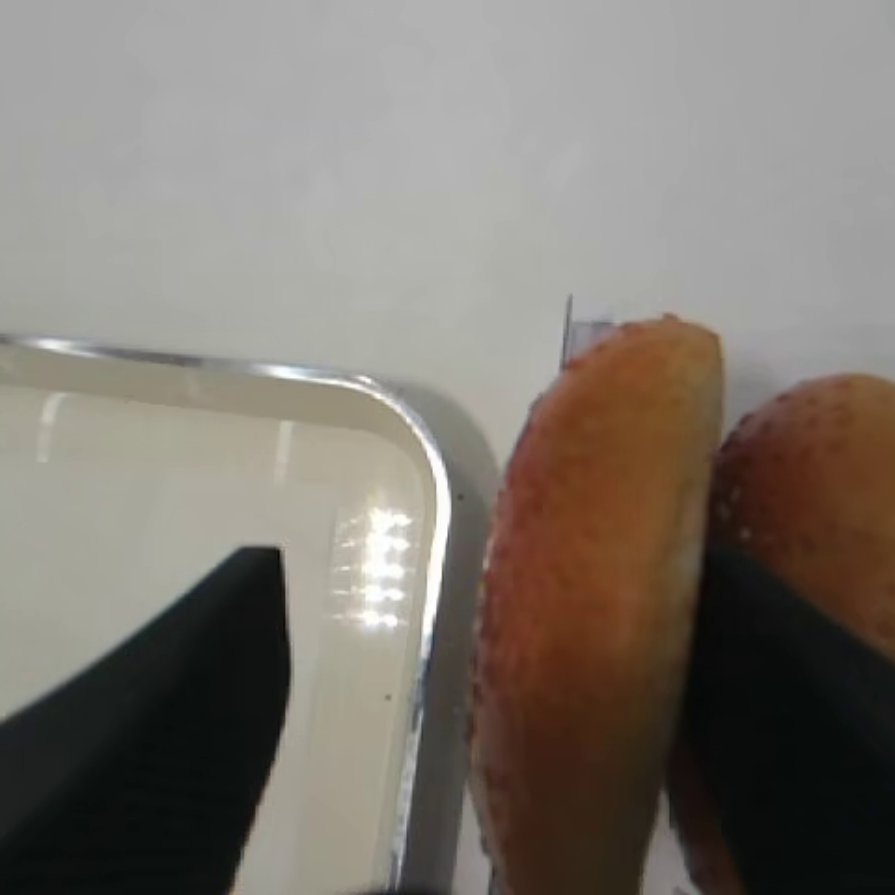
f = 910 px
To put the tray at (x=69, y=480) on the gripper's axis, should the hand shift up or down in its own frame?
Down

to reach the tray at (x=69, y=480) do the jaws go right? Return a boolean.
False

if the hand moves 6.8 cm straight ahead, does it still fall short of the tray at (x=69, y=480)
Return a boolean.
True

